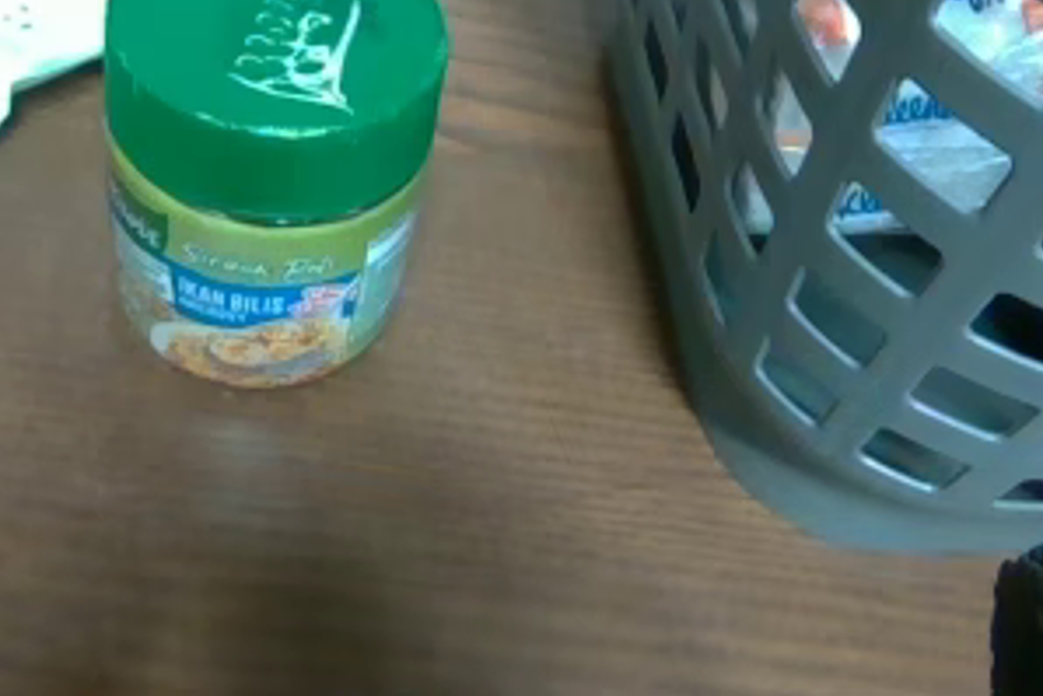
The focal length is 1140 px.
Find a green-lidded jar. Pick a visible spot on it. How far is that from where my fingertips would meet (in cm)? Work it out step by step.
Where the fingertips would meet: pixel (431, 604), depth ≈ 9.5 cm
Green-lidded jar: pixel (274, 22), depth ≈ 21.6 cm
Forward = object depth - fingertip depth = 21.6 - 9.5 = 12.1 cm
Right of the fingertips ≈ -3.1 cm
Down from the fingertips ≈ -6.8 cm
Distance = √(forward² + right² + down²) = √(12.1² + (-3.1)² + (-6.8)²) = 14.2 cm
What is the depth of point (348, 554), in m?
0.234
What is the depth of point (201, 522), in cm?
23.3
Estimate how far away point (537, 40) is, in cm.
35.9
